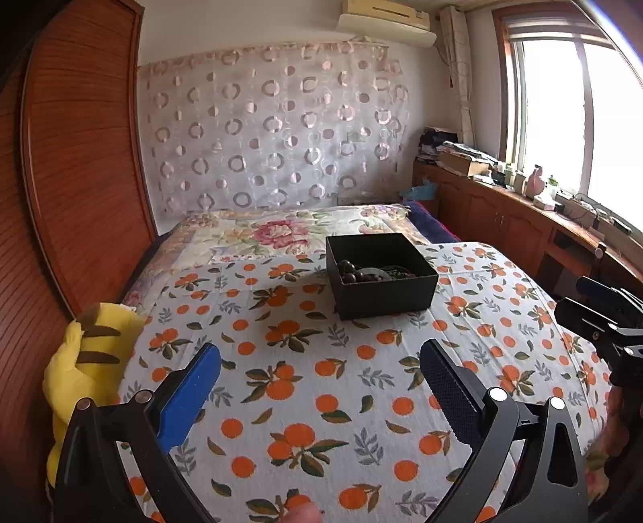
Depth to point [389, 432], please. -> The depth is 18.1 cm.
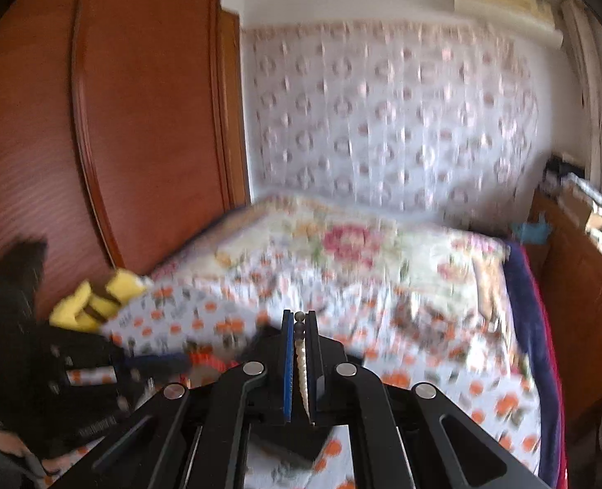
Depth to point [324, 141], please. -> The depth is 190.0 cm.
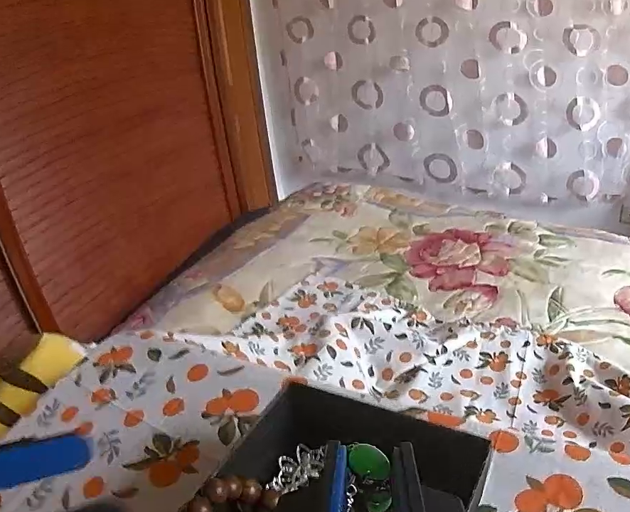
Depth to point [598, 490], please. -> The depth is 19.7 cm.
